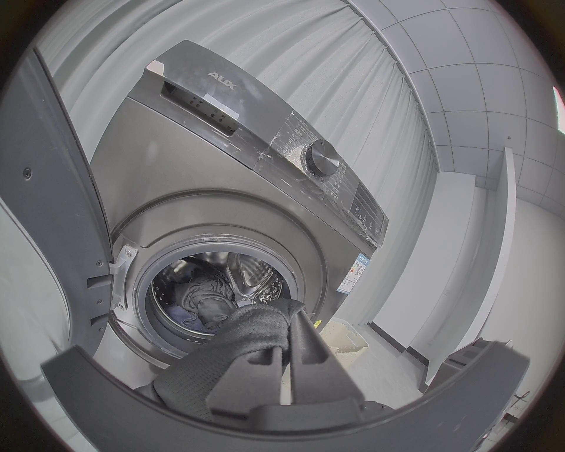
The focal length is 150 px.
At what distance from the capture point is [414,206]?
1.51 m

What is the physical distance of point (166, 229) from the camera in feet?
0.60

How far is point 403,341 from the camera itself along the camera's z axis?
1.39 metres

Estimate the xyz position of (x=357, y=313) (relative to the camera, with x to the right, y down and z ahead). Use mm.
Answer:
(881, 1029, 1516)

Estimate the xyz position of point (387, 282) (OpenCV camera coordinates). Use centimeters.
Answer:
(135.7, 73.0, 164.5)

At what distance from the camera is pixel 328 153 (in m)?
0.22

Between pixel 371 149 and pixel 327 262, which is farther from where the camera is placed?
pixel 371 149

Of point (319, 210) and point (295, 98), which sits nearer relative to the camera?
point (319, 210)

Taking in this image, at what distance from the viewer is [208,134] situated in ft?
0.54

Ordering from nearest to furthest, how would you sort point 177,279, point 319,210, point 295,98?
point 319,210 < point 177,279 < point 295,98

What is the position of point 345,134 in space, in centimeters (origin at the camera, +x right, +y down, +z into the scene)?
(41.0, -58.0, 84.2)

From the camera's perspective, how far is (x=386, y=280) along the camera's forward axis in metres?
1.62

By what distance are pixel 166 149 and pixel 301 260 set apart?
27.6 centimetres

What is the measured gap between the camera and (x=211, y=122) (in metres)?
0.16

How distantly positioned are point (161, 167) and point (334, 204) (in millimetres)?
267

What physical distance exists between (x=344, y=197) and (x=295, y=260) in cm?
14.9

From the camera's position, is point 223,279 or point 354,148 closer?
point 223,279

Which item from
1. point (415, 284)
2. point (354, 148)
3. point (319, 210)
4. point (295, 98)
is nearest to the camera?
point (319, 210)

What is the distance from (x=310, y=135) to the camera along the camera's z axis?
0.22 metres

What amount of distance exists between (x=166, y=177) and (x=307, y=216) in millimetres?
213

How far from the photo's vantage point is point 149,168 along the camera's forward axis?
147 millimetres

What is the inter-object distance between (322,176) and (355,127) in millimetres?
958
